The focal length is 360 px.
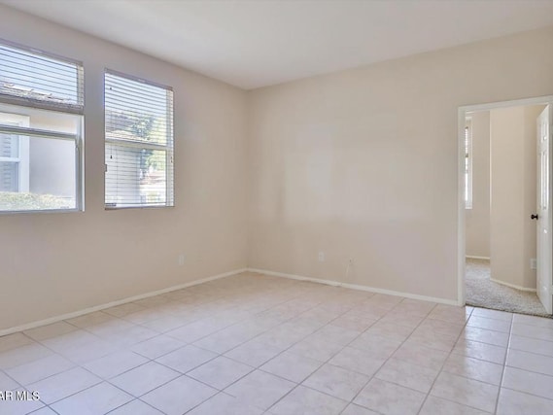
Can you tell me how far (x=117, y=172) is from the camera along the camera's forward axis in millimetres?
3754

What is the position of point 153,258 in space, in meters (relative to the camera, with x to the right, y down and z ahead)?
(-1.40, 0.57, 4.09)

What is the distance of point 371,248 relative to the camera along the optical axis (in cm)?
427

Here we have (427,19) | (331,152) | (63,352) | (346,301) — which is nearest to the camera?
(63,352)

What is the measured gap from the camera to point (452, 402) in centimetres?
198

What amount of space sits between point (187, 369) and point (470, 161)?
6.29 m

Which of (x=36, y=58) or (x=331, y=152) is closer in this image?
(x=36, y=58)

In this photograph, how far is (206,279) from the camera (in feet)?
15.6

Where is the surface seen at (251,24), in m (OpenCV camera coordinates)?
(-0.23, -1.64, 3.23)

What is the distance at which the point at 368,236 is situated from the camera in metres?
4.29

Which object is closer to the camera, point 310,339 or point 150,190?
point 310,339

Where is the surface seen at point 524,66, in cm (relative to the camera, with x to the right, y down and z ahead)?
(232, -132, 333)

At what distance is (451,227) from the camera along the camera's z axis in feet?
12.3

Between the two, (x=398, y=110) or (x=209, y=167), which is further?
(x=209, y=167)

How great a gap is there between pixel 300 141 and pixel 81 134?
260 cm

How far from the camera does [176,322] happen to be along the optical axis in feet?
10.7

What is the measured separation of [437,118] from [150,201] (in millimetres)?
3279

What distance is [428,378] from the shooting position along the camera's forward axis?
2.24 metres

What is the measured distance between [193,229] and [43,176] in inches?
70.4

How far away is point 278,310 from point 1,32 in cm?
336

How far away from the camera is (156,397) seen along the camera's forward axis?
2.06 metres

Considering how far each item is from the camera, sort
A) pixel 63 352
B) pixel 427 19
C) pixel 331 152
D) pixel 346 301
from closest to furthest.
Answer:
pixel 63 352, pixel 427 19, pixel 346 301, pixel 331 152

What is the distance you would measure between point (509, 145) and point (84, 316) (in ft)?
16.6
